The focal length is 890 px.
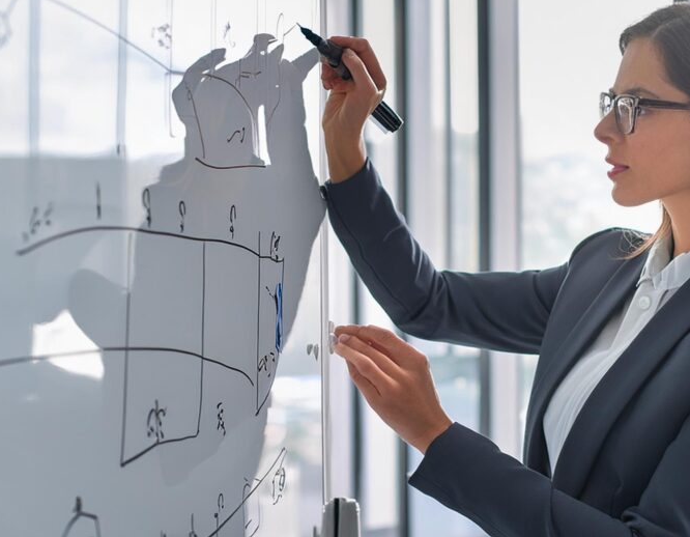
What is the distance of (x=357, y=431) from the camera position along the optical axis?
10.4 ft

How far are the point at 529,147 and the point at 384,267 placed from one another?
1.98 metres

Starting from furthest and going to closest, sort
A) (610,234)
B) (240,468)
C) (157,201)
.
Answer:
(610,234) → (240,468) → (157,201)

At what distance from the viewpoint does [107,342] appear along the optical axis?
0.58 metres

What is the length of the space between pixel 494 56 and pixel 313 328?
216 centimetres

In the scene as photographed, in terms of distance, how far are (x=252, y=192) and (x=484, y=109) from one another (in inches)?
89.2

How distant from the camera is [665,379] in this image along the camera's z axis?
1005 mm

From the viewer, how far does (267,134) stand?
935 millimetres

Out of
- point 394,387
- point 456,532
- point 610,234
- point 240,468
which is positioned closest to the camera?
point 240,468

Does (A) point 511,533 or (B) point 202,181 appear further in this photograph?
(A) point 511,533

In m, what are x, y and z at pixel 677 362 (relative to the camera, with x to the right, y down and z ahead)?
(0.39, 0.11, 1.01)

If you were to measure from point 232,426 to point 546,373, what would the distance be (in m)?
0.55

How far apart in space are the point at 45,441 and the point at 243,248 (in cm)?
36

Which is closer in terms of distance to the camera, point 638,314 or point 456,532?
point 638,314

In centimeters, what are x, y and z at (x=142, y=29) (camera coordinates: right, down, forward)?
(-14, -17, 64)

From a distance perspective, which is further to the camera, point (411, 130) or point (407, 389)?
point (411, 130)

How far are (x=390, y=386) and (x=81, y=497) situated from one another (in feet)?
1.65

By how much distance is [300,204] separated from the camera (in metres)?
1.06

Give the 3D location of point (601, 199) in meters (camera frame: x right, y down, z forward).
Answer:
(0.90, -0.24, 3.07)

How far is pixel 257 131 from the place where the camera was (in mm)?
900

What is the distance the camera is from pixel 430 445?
1.00 m

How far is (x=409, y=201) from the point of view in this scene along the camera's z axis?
3168 millimetres

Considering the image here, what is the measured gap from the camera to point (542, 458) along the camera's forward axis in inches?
46.9
